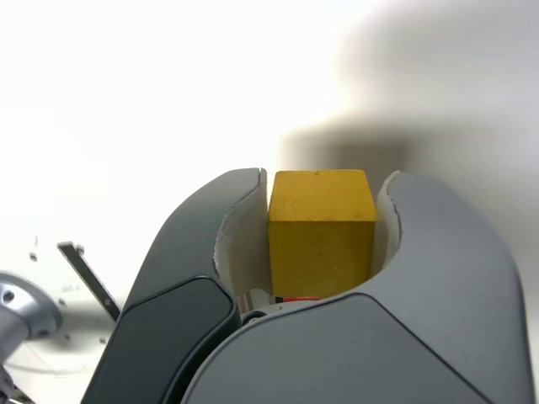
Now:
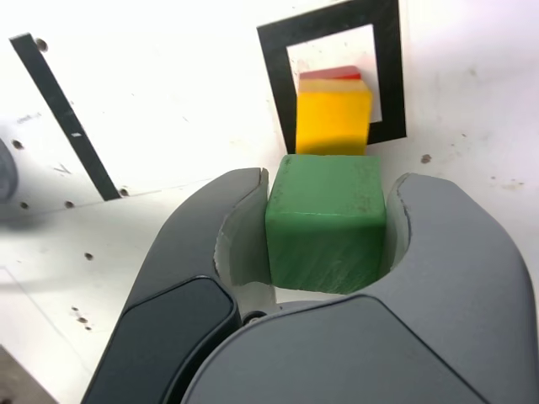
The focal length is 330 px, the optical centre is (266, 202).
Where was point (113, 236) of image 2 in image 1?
hidden
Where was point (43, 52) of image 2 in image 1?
[80, 254]
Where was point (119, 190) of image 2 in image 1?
hidden
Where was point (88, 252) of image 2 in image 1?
hidden
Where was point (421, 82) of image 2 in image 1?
hidden
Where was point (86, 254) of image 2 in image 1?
hidden
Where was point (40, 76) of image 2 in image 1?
[79, 266]
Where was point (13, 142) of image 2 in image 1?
[59, 301]
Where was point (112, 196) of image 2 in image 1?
hidden
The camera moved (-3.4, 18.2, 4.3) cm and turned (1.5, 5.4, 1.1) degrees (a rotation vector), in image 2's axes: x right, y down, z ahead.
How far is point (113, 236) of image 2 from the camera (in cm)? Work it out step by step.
In image 1: hidden, so can't triangulate
Depth by eye ≈ 34.7 cm
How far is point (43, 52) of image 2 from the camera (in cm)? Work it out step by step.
In image 1: (80, 254)
Lens distortion: small
With the camera's turn undone = (80, 254) rotated by (-1.5, -5.4, -1.1) degrees = (37, 270)
Parallax in y = 270 − 52 = 218 px
Pixels from centre = 270 − 202 = 68 px
Depth = (focal length × move down − pixels from centre × move ahead) ÷ parallax = (330 × 18.2 − 68 × 4.3) ÷ 218 = (6006 − 292.4) ÷ 218 = 5713.6 ÷ 218 = 26.2 cm
